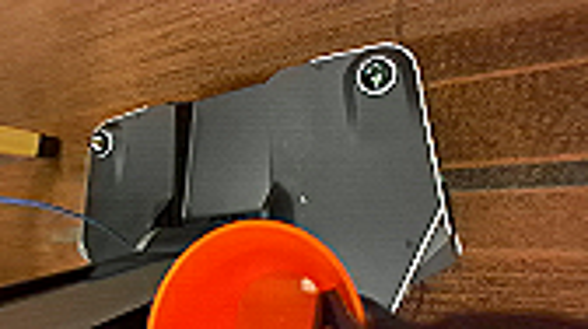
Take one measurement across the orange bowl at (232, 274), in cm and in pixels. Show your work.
Actual size: about 8.1 cm
Edges: (166, 274), (348, 274)
Size in pixels = 348 - 166 = 182 px
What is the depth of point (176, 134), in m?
0.584
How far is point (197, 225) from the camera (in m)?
0.509
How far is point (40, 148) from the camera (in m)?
1.049
